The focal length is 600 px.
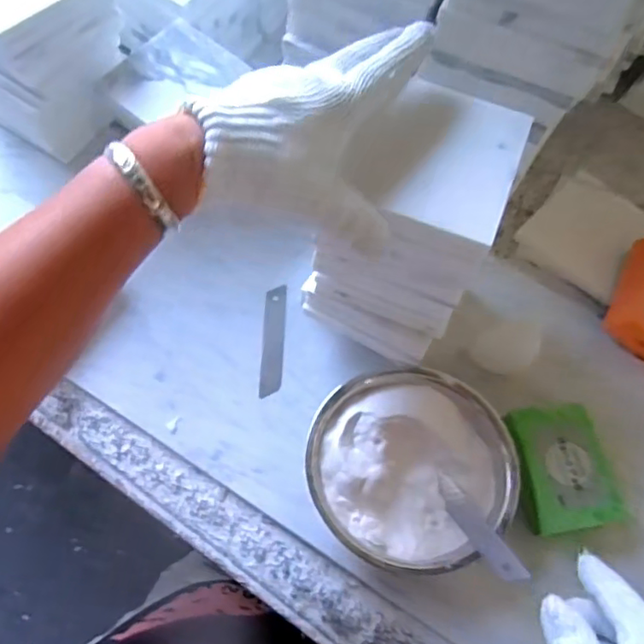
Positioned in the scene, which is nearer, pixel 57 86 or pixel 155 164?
pixel 155 164

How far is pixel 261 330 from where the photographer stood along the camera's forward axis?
515mm

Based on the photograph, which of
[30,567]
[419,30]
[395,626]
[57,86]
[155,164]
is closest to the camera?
[155,164]

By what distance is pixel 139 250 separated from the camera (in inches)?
12.32

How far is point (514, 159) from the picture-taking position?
1.241 feet

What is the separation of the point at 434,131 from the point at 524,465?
25.1 cm

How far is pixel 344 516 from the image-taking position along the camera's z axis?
423 mm

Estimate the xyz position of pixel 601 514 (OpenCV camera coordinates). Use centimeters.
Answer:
(20.3, 14.3, 45.5)

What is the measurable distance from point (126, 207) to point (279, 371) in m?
0.242

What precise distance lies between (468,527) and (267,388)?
0.187 m

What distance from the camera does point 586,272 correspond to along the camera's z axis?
0.571 meters

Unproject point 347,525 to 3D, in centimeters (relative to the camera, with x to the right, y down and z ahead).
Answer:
(1.7, 14.6, 41.8)

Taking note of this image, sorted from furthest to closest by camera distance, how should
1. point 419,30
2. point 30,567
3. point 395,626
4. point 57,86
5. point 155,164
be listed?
point 30,567 → point 57,86 → point 395,626 → point 419,30 → point 155,164

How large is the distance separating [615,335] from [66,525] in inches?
41.98

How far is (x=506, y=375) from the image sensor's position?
51.4 cm

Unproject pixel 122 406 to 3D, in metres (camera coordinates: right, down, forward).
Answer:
(-0.164, 0.070, 0.471)

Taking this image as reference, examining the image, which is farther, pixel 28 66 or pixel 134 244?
pixel 28 66

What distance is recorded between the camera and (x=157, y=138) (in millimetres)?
303

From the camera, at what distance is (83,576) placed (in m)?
1.122

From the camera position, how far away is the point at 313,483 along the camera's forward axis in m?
0.426

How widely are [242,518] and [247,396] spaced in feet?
0.325

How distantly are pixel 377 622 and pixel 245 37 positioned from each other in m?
0.551

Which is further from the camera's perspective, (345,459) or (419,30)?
(345,459)
